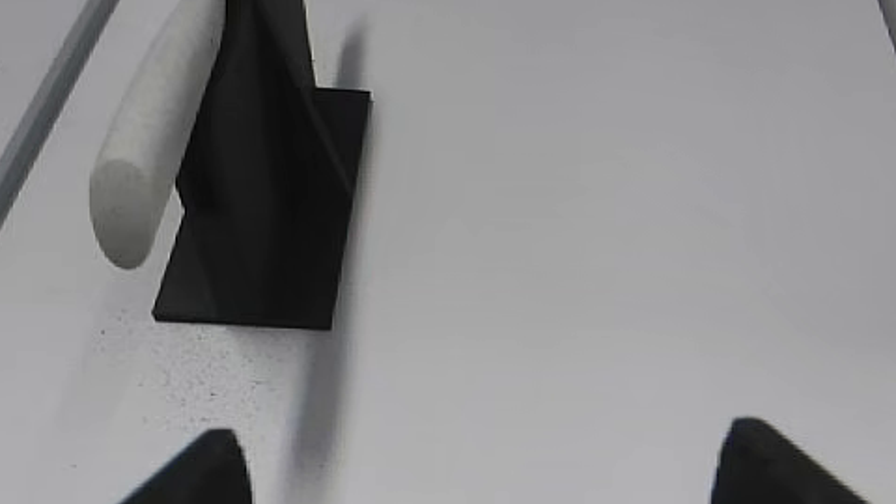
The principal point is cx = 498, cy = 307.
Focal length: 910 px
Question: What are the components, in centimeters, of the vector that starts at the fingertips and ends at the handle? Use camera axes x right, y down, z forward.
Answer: (-10.2, -7.2, 14.7)

